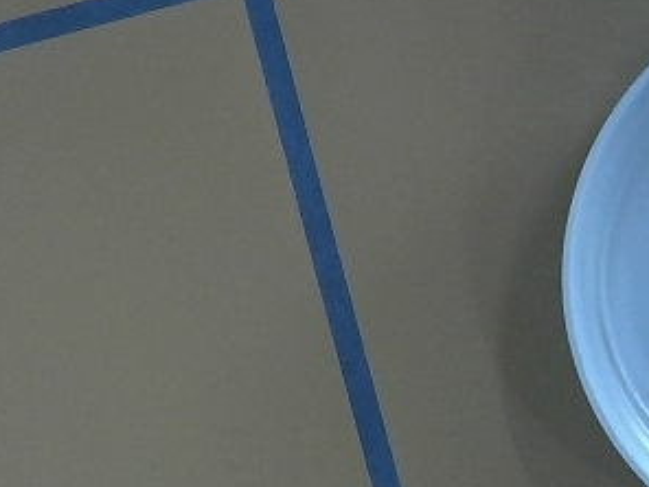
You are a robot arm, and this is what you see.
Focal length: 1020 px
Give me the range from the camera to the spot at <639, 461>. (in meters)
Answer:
~0.353 meters
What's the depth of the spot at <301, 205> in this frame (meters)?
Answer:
~0.373 meters
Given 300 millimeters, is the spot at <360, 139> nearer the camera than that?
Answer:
no
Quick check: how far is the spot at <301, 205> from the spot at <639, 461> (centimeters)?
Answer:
~14.8 centimeters
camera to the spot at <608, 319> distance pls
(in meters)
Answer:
~0.362 meters
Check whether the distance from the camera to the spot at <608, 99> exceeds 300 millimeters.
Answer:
yes
